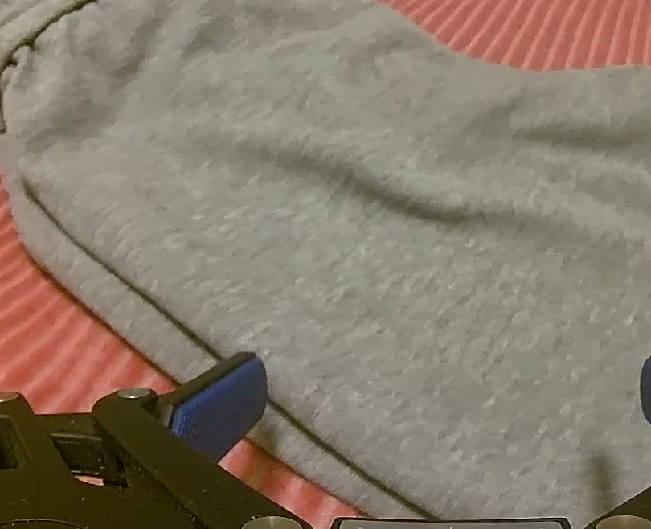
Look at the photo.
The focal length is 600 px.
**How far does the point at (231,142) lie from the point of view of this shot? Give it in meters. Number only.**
0.26

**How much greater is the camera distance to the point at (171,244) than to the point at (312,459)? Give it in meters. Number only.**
0.05

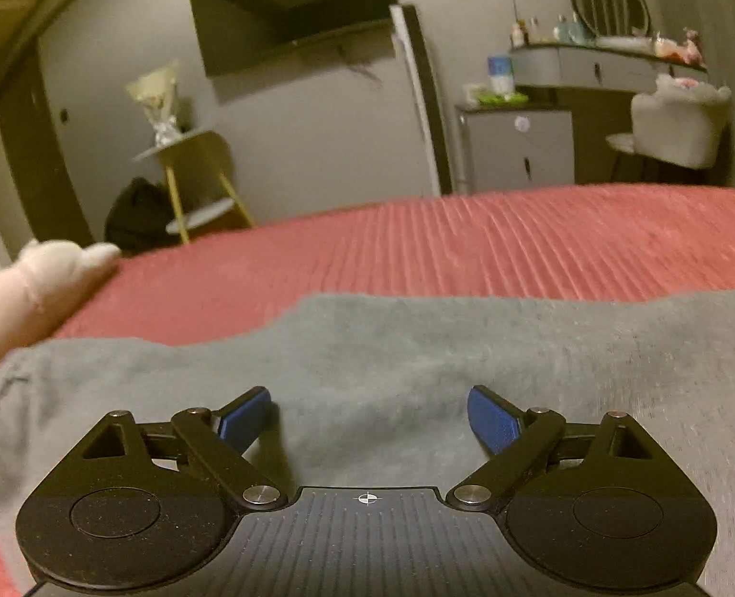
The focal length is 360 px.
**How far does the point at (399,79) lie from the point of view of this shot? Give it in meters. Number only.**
1.49

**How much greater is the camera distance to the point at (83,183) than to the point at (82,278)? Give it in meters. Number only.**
1.61

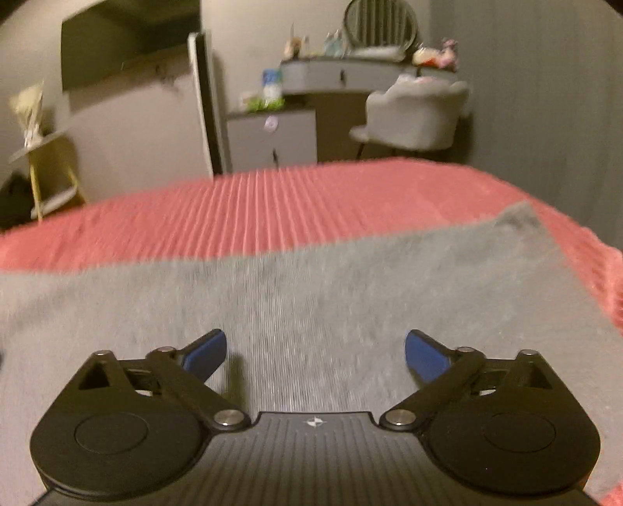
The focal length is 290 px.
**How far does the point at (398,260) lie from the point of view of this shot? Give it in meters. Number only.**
0.21

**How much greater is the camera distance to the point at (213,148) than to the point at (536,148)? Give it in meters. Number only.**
0.55

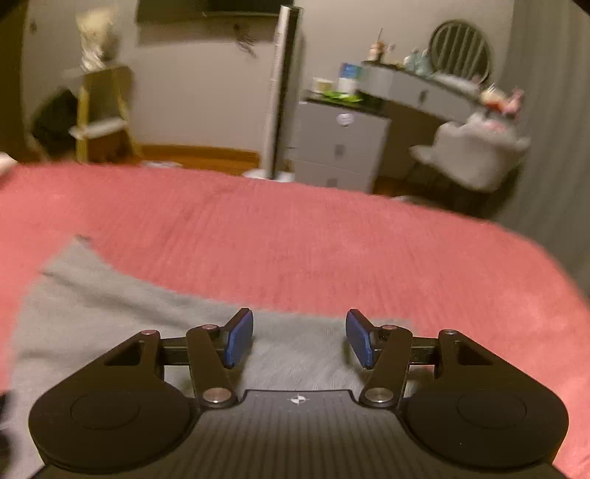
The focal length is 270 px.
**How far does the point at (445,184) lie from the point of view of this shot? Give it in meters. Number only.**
1.50

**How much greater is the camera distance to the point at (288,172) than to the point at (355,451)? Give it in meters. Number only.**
1.53

